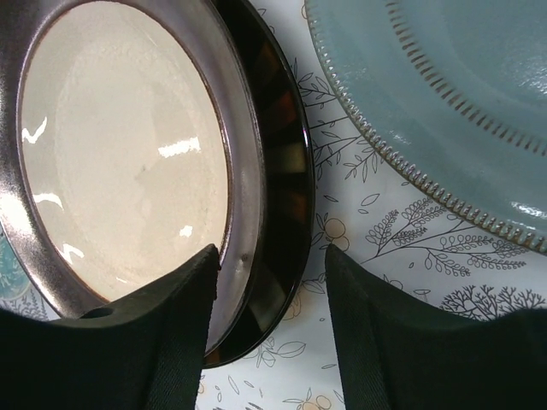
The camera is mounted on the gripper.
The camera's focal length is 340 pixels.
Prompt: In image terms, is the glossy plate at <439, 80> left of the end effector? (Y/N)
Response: N

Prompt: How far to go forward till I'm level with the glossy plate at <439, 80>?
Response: 2.4 centimeters

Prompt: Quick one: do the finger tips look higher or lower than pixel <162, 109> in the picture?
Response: lower

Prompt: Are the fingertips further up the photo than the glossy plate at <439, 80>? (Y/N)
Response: N

